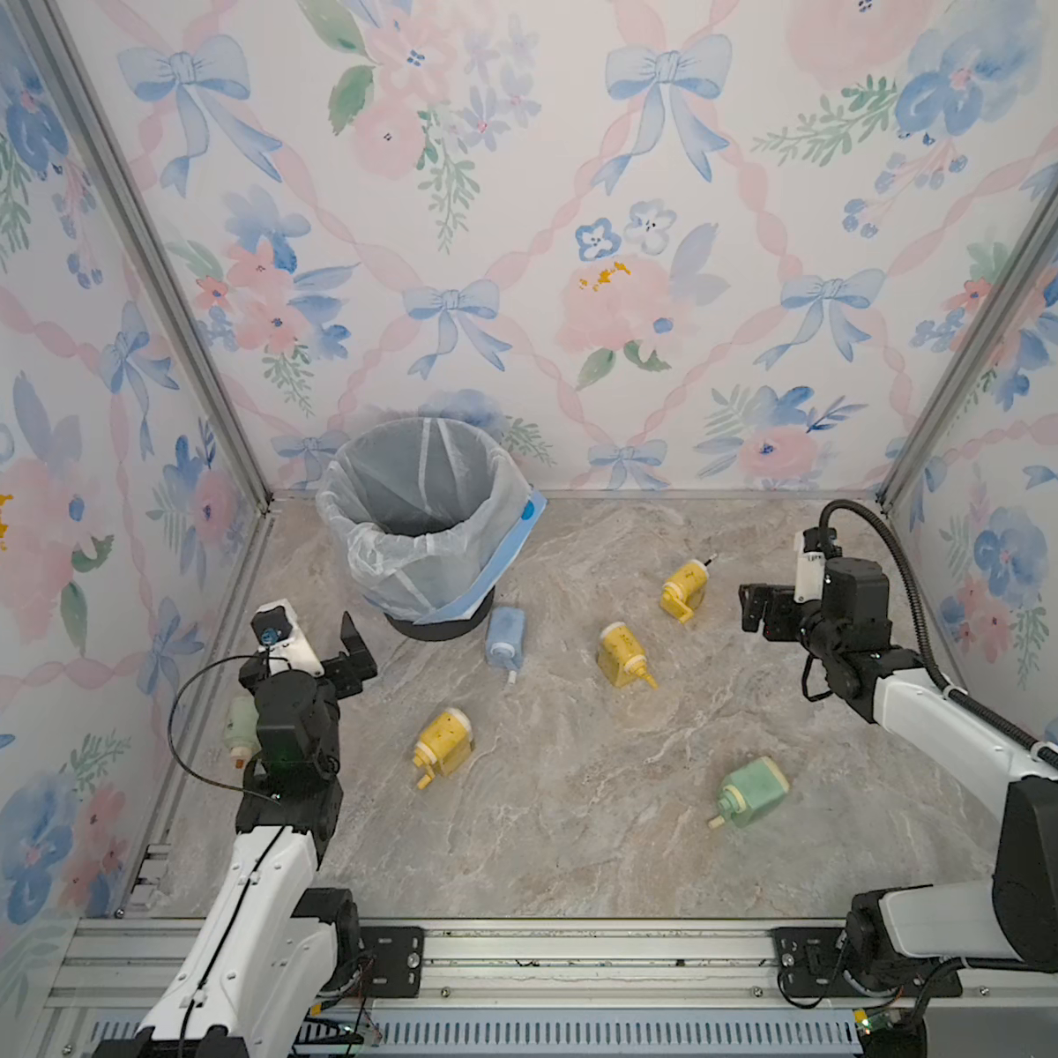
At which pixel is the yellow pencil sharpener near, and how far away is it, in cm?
(444, 747), 84.8 cm
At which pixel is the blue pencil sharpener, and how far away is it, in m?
(507, 627), 0.959 m
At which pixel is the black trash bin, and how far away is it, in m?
(427, 633), 1.034 m
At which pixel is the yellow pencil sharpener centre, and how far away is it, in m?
(621, 656), 0.932 m
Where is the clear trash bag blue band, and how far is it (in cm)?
(437, 510), 103.1 cm
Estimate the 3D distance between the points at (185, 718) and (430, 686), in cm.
37.9
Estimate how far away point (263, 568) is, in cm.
114.9
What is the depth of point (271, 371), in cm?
106.3
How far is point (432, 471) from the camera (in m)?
0.993
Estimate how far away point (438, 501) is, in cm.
101.7
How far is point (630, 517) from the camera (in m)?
1.201
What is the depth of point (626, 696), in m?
0.977
